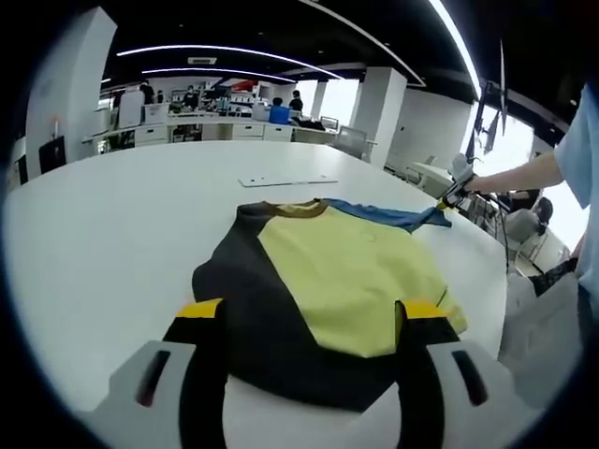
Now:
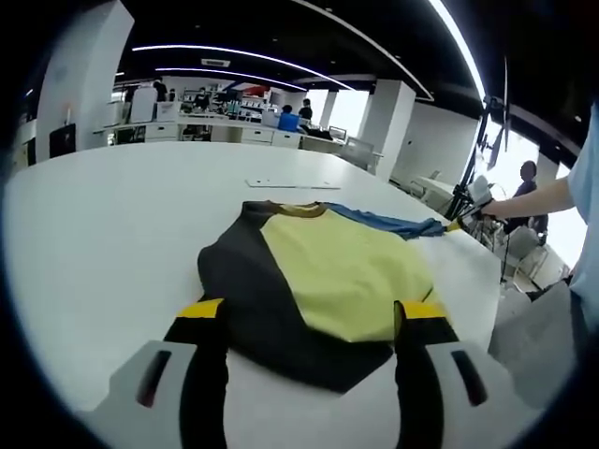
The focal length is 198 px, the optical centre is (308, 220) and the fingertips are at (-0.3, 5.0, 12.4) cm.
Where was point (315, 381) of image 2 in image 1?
[327, 403]
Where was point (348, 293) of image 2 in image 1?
[359, 302]
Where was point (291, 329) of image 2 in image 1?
[300, 350]
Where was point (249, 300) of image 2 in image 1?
[252, 319]
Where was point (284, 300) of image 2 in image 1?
[291, 317]
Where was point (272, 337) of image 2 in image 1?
[281, 361]
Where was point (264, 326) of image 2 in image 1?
[271, 351]
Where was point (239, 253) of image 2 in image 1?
[236, 266]
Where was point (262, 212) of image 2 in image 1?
[259, 216]
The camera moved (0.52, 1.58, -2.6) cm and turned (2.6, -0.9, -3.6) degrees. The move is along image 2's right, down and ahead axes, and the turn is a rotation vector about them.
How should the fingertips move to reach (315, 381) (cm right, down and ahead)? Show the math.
Same point in image 1: (327, 403)
Lens distortion: too large to triangulate
Depth: about 13.0 cm
Right of the camera: about 0.6 cm
Down from the camera: about 14.2 cm
From the fingertips = (right, down, depth) - fingertips = (0.6, 14.2, 13.0) - (-0.3, 5.0, 12.4) = (0.9, 9.2, 0.6) cm
Is that point where the fingertips would close? no
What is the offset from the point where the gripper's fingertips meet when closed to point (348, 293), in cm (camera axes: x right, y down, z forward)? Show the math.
Same point in image 1: (359, 302)
Lens distortion: too large to triangulate
Depth: about 22.0 cm
Right of the camera: about 4.8 cm
Down from the camera: about 8.7 cm
From the fingertips = (right, down, depth) - fingertips = (4.8, 8.7, 22.0) - (-0.3, 5.0, 12.4) = (5.1, 3.7, 9.6) cm
Is that point where the fingertips would close? no
